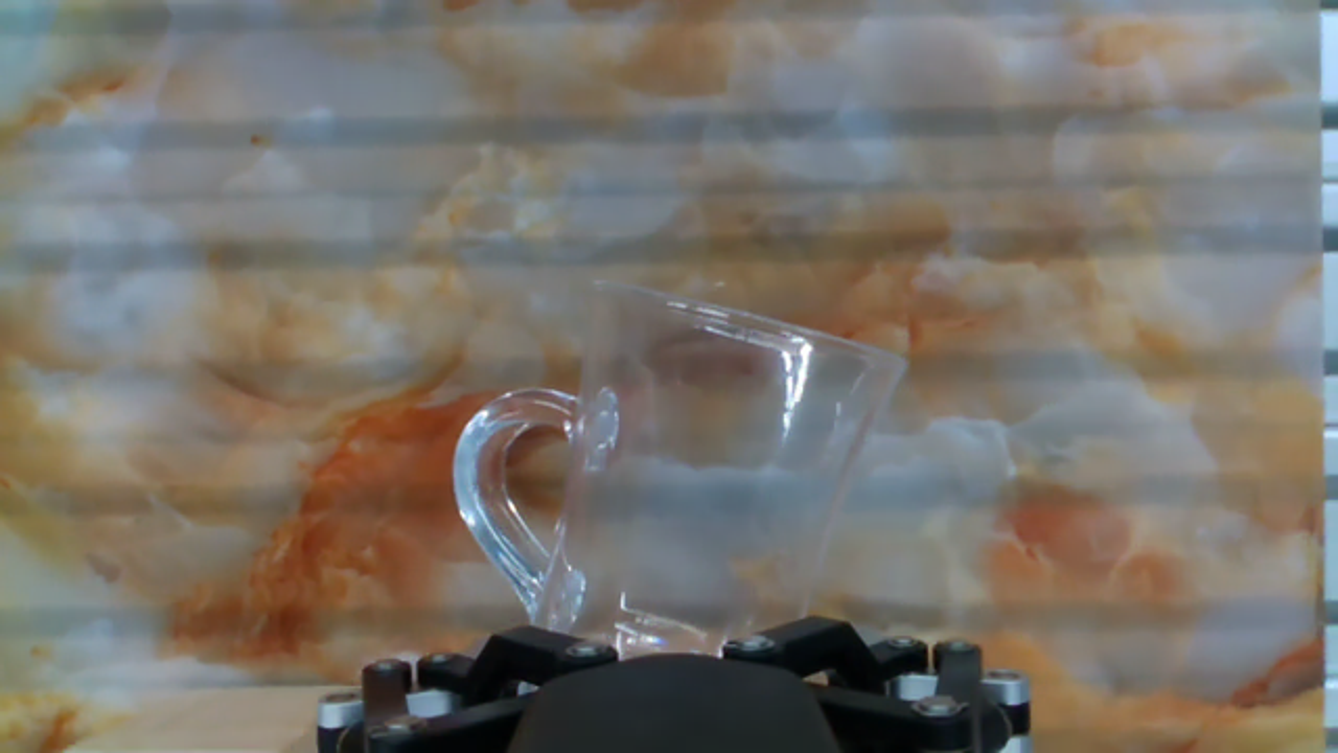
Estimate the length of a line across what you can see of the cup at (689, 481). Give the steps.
Actual span ≈ 12.0 cm
Opposite edges: (479, 413), (831, 527)
Apparent span = sqrt((831 - 479)^2 + (527 - 413)^2) = 370 px
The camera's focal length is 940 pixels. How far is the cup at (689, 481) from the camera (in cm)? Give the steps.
Distance from the camera = focal length * actual span / apparent span = 940 * 12.0 / 370 = 30.5 cm
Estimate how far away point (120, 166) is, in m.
0.317
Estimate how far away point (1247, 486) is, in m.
0.301
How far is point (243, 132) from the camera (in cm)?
31.6
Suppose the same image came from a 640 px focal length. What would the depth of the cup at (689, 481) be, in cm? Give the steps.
Distance from the camera = focal length * actual span / apparent span = 640 * 12.0 / 370 = 20.8 cm
